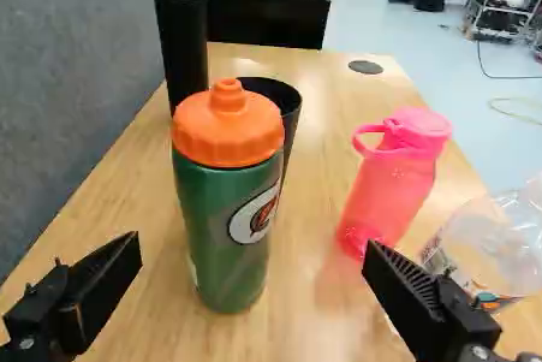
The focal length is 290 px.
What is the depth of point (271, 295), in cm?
30.2
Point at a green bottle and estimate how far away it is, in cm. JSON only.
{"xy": [230, 229], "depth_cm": 19.4}
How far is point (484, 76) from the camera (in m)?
2.609
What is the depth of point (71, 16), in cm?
39.5
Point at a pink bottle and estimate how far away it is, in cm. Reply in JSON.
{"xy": [392, 179], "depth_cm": 26.1}
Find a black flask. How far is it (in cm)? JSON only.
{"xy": [180, 25], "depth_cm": 41.9}
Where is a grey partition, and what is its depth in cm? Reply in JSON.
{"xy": [0, 98], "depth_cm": 30.1}
